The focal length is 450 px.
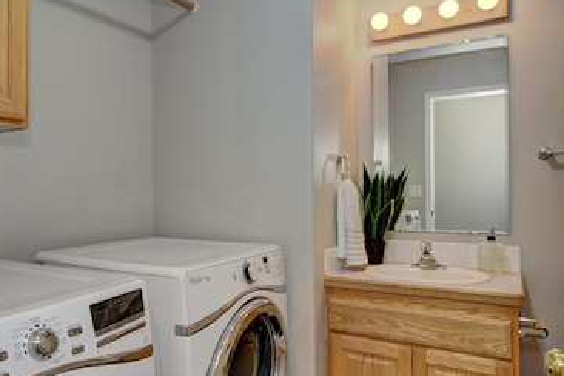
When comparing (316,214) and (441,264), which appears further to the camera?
(441,264)

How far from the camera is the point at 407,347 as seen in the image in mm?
1882

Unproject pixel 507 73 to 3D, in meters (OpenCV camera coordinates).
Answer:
(1.05, -0.55, 2.33)

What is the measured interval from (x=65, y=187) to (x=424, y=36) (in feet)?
6.39

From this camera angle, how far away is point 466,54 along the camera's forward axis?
2.40m

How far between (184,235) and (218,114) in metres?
0.63

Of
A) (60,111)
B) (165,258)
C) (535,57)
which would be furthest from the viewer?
(535,57)

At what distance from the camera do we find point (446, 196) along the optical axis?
2.43 metres

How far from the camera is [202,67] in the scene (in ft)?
7.21

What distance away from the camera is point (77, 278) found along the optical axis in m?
1.16

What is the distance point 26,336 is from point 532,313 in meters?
2.19

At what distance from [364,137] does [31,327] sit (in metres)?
2.08

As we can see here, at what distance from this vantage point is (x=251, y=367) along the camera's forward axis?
1738 mm

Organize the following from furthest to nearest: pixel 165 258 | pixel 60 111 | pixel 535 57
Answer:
pixel 535 57 → pixel 60 111 → pixel 165 258

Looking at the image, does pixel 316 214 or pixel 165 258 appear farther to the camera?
pixel 316 214

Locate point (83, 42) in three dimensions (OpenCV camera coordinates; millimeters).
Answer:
(-907, -666, 1931)

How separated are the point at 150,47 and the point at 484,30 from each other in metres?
1.68

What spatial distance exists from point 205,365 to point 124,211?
1.10m

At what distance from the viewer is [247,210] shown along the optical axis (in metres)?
2.08

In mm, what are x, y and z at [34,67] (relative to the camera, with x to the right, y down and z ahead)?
(-1014, -497, 1701)

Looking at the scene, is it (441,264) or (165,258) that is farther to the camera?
(441,264)

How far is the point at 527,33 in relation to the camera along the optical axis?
7.54 ft

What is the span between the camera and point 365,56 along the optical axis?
2.59 metres
